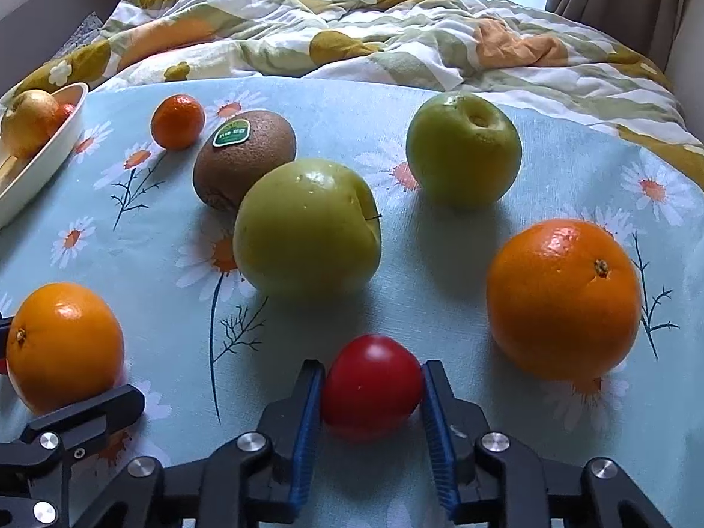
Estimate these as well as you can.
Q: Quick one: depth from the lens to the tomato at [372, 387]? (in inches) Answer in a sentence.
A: Measured from the camera, the tomato at [372, 387] is 4 in away.
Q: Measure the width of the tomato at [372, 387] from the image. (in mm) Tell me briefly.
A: The tomato at [372, 387] is roughly 30 mm across.
